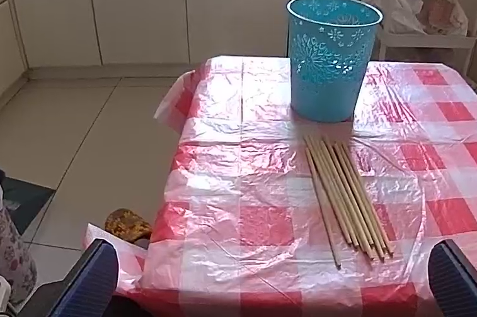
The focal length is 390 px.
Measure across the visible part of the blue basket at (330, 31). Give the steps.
Actual span: about 11.0 cm
Opposite edges: (290, 59), (369, 59)
Span in the image = 369 - 290 = 79 px
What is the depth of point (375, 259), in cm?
36.9
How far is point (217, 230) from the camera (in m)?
0.393
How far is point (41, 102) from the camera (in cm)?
135.0
